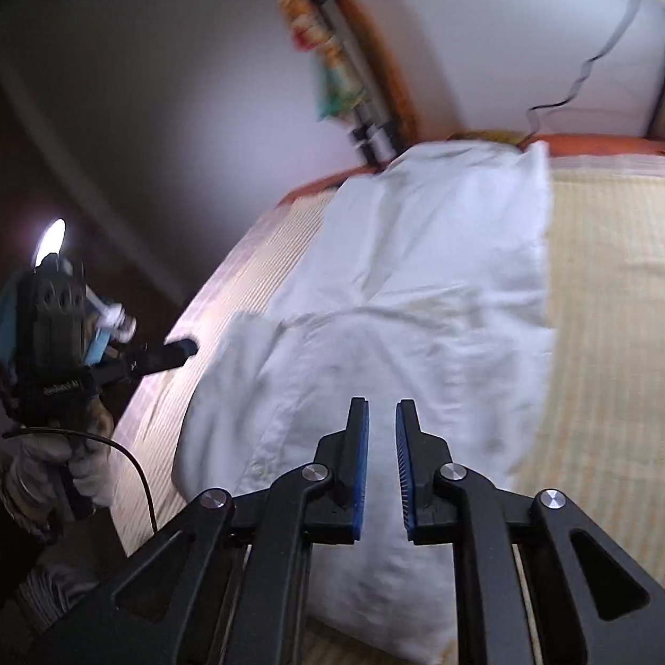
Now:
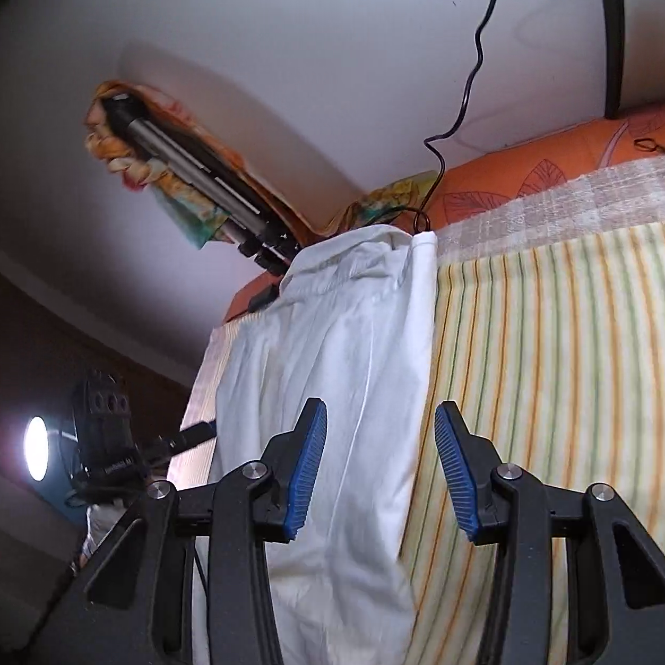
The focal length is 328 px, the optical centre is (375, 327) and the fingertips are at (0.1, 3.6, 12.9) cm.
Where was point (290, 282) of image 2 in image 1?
[402, 162]
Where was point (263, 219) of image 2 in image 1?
[389, 115]
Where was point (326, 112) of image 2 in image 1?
[472, 63]
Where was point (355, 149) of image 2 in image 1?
[477, 93]
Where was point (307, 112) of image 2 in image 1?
[457, 57]
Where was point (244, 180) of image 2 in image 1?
[388, 80]
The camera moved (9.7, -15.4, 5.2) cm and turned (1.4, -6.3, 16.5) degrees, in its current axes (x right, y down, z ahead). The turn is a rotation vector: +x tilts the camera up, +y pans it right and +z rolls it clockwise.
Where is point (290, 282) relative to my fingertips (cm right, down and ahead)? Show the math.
Same point in image 1: (402, 162)
Lens distortion: too large to triangulate
Depth by eye ≈ 32.1 cm
Right of the camera ≈ -8.6 cm
Down from the camera ≈ -4.6 cm
Offset = (right, down, depth) - fingertips = (-8.6, -4.6, 32.1) - (0.1, 3.6, 12.9) = (-8.7, -8.2, 19.2) cm
Between the fingers? no
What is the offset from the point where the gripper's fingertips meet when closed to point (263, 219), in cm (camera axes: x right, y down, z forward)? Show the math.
Same point in image 1: (389, 115)
Lens distortion: large, but it mostly cancels out here
Corrected for the turn = (389, 115) rotated by (-1.4, 6.3, -16.5) degrees = (365, 126)
Shift in x = 365 - 263 = 102 px
Pixels from centre = 365 - 375 = -10 px
Depth = (focal length * move right - pixels from centre * move ahead) / shift = (328 * 9.7 - (-10) * 5.2) / 102 = (3181.6 - (-52)) / 102 = 3233.6 / 102 = 31.7 cm
Right of the camera ≈ -11.8 cm
Down from the camera ≈ -11.4 cm
Offset = (right, down, depth) - fingertips = (-11.8, -11.4, 31.7) - (0.1, 3.6, 12.9) = (-11.9, -15.0, 18.8) cm
Between the fingers? no
